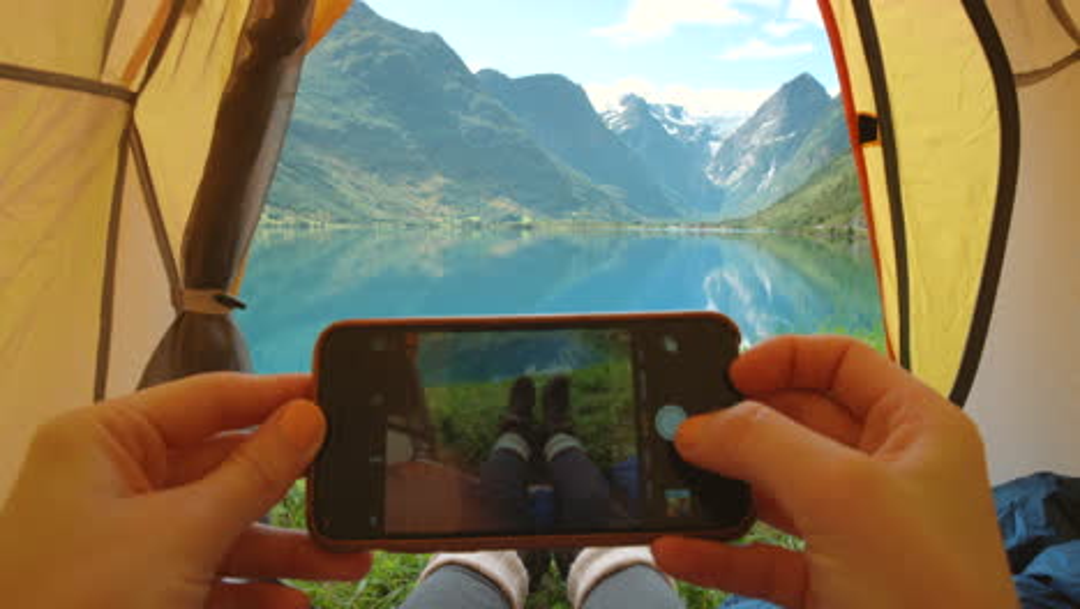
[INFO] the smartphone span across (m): 0.074
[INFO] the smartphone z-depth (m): 0.231
